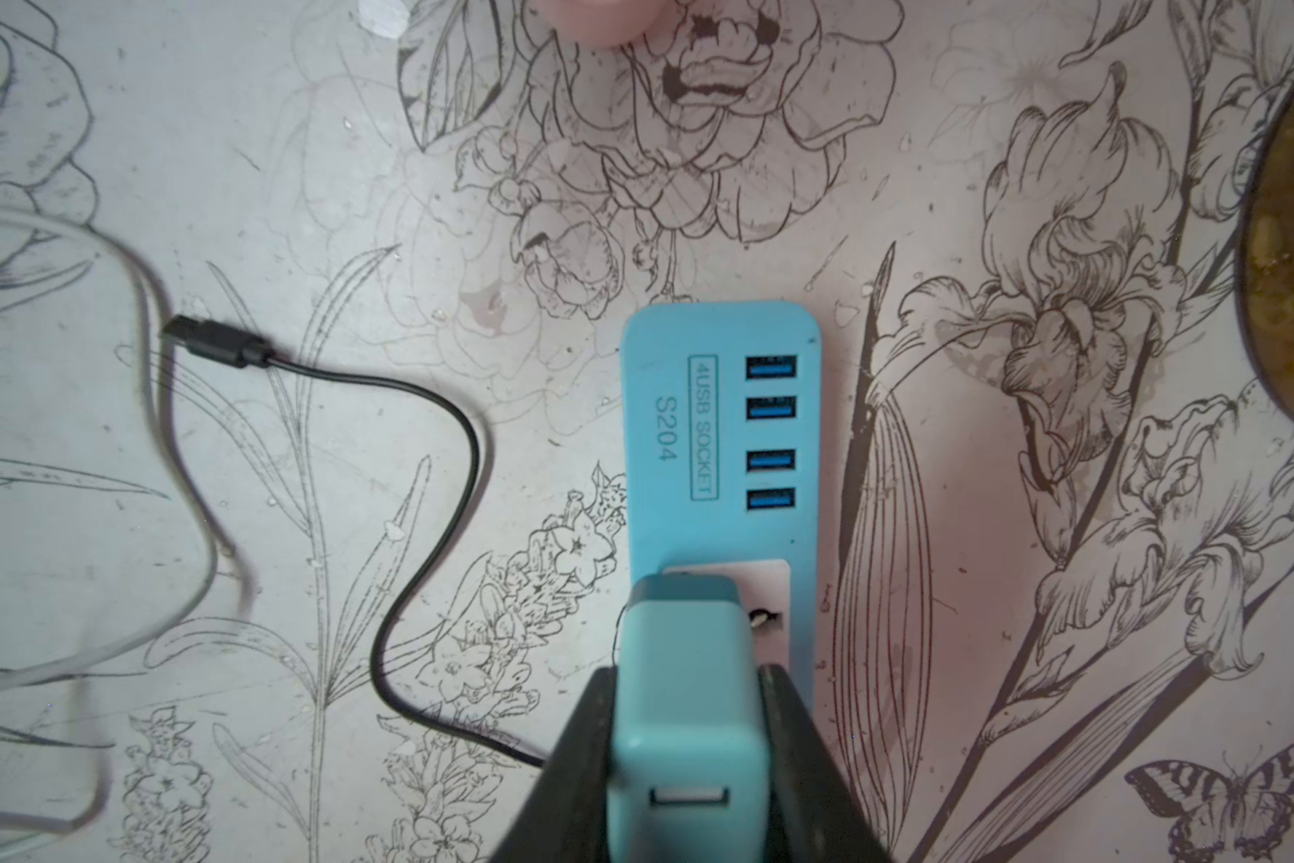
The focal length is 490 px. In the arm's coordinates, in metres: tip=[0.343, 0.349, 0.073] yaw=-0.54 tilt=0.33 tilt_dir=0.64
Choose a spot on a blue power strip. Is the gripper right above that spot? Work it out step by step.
Blue power strip: at (718, 442)
Where the gripper would land: (690, 697)
Offset right in the image ~ 0.011 m
Offset up in the image ~ 0.040 m
Image right, in the arm's axes = (cos(yaw), sin(yaw)) = (cos(-0.54), sin(-0.54)) = (0.858, -0.514)
Image up, in the arm's axes = (-sin(yaw), cos(yaw)) = (0.514, 0.858)
Move = offset right * image right + offset up * image up = 0.011 * (0.858, -0.514) + 0.040 * (0.514, 0.858) = (0.030, 0.029) m
Goal = tip + move = (0.343, 0.349) + (0.030, 0.029) = (0.373, 0.378) m
Length of the move = sqrt(0.030**2 + 0.029**2) = 0.042 m
Lined up (within 0.02 m)? 0.042 >= 0.02, so no
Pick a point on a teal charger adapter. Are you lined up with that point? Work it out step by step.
Teal charger adapter: at (683, 654)
Where the gripper would land: (690, 697)
Offset right in the image ~ -0.001 m
Offset up in the image ~ 0.012 m
Image right, in the arm's axes = (cos(yaw), sin(yaw)) = (cos(-0.54), sin(-0.54)) = (0.858, -0.514)
Image up, in the arm's axes = (-sin(yaw), cos(yaw)) = (0.514, 0.858)
Move = offset right * image right + offset up * image up = -0.001 * (0.858, -0.514) + 0.012 * (0.514, 0.858) = (0.005, 0.011) m
Goal = tip + move = (0.343, 0.349) + (0.005, 0.011) = (0.348, 0.360) m
Length of the move = sqrt(0.005**2 + 0.011**2) = 0.012 m
Lined up (within 0.02 m)? 0.012 < 0.02, so yes
